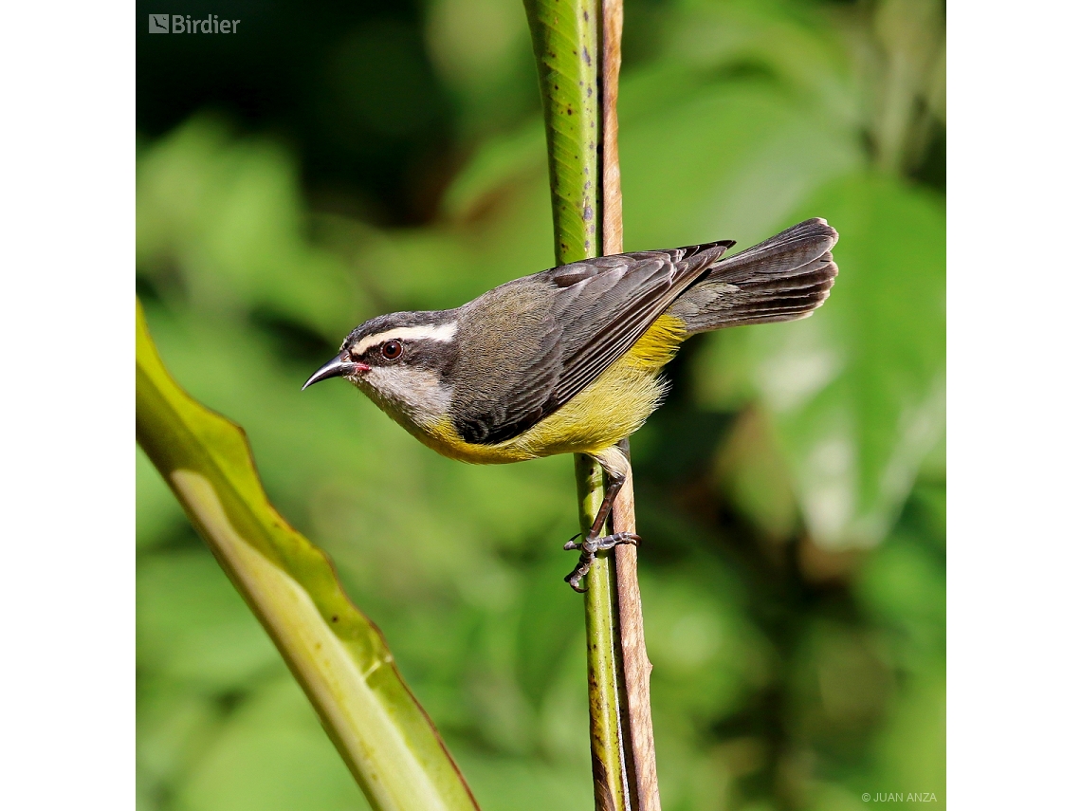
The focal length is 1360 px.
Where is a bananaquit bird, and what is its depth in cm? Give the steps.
Pixel: (572, 349)
Edge pixels: (303, 384), (835, 267)
Size in the image = √((835 - 303)² + (384 - 267)²) = 545 px
True size ≈ 10.8 cm
Depth = focal length × true size / size in the image = 1360 × 10.8 / 545 = 27.0 cm
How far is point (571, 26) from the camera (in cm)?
23.0
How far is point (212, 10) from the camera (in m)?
0.325
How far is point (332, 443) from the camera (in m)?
0.340
